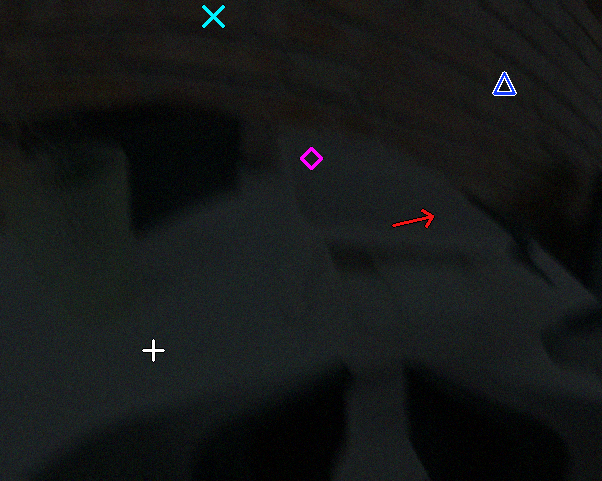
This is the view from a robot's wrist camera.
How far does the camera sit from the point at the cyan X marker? Roughly 289 mm.
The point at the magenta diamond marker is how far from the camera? Roughly 249 mm.
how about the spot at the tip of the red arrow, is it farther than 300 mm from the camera No.
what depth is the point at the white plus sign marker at Roughly 156 mm.
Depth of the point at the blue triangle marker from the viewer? Roughly 344 mm.
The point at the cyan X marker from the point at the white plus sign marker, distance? Roughly 380 mm.
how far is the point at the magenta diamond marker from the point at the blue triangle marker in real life Roughly 423 mm.
